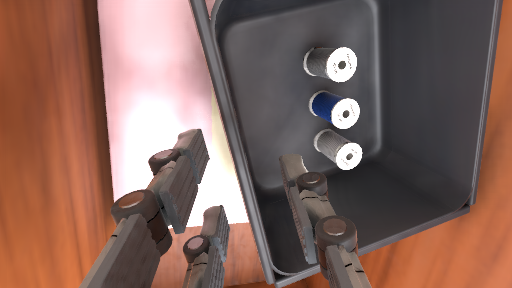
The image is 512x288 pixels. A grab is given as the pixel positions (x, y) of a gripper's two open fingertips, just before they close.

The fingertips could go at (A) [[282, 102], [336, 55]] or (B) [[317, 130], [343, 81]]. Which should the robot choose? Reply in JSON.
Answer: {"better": "B", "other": "misses"}

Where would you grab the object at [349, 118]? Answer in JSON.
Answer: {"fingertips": [[319, 129], [341, 83]]}

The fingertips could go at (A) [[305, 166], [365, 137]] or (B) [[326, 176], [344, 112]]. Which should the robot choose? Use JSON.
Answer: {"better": "A", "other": "blocked"}

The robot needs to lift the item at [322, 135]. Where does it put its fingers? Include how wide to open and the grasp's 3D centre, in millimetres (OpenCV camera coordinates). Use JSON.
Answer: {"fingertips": [[319, 164], [347, 127]], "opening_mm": 50, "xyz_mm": [85, 2, 297]}

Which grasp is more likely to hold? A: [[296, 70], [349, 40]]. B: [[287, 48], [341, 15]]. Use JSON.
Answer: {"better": "A", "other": "slips"}

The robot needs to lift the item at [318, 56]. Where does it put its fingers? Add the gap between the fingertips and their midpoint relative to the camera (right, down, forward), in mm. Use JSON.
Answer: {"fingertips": [[321, 85], [327, 38]], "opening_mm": 44, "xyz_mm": [66, -78, 262]}

